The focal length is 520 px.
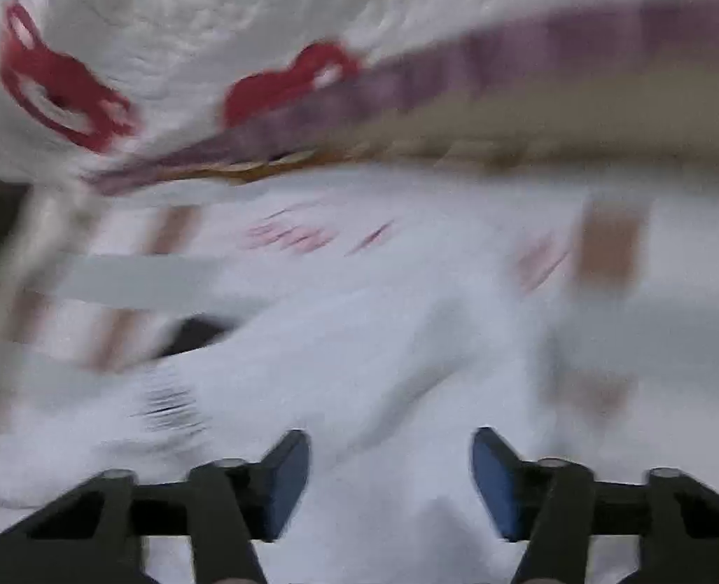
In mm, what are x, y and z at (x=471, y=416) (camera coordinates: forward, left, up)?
(286, -64, -71)

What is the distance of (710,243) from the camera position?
0.924ft

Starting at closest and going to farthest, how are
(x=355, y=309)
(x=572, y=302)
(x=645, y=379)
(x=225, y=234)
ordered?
(x=645, y=379) < (x=572, y=302) < (x=355, y=309) < (x=225, y=234)

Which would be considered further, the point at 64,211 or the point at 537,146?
the point at 64,211

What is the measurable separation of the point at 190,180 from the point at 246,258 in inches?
7.20

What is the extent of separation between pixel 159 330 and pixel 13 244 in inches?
12.10

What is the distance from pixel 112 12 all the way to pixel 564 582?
0.521m

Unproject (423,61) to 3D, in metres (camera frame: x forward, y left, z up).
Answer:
(0.341, -0.043, 0.164)

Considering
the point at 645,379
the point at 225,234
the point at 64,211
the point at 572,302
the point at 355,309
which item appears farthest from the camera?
the point at 64,211

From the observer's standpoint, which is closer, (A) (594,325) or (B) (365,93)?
(A) (594,325)

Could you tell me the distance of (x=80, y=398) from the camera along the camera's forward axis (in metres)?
0.445

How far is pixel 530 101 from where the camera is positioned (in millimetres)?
337

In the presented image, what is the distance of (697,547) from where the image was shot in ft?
0.185

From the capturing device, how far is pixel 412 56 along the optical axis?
0.341 m

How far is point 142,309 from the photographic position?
1.551 feet

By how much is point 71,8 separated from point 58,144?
0.968 feet

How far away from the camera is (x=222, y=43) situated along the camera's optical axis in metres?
0.392

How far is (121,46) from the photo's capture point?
43.4 centimetres

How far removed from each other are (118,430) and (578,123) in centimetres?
43.6

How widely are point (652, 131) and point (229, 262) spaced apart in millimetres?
359

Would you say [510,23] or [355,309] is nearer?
[510,23]

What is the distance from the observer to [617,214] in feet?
1.063

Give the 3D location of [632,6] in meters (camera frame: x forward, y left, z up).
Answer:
(0.232, -0.150, 0.164)
